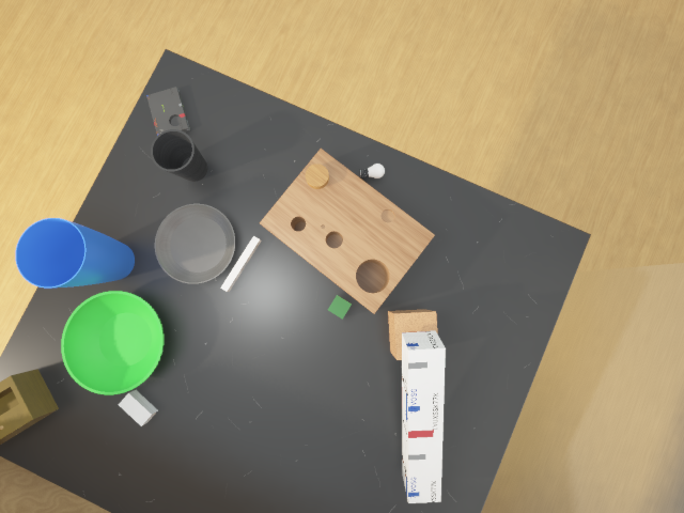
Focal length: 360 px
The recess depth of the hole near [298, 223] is 1.7in.
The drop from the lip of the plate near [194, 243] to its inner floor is 0.5in.
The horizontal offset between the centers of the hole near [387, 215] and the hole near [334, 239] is 3.5in.
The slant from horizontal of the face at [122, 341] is 0°.
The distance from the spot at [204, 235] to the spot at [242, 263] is 3.2in.
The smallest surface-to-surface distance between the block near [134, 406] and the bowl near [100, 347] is 0.5in.
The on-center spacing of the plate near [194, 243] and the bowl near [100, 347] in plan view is 7.5in.
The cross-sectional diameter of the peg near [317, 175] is 1.4in.
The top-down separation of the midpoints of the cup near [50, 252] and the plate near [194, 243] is 5.6in.
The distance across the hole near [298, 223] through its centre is 0.9in.
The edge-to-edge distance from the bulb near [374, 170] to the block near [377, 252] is 0.6in.
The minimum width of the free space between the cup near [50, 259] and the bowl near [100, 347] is 0.6in.
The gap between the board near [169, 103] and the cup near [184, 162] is 1.7in.
